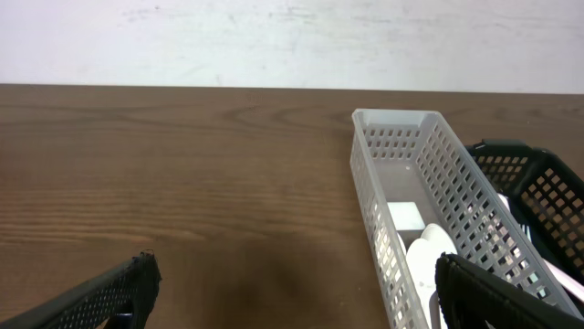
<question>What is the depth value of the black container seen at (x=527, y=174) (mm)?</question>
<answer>383 mm</answer>
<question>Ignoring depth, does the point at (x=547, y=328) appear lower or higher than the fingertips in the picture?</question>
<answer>lower</answer>
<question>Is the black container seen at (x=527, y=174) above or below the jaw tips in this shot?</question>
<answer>above</answer>
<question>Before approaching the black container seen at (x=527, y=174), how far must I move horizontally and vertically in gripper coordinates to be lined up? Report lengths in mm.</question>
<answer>right by 306 mm and down by 107 mm</answer>
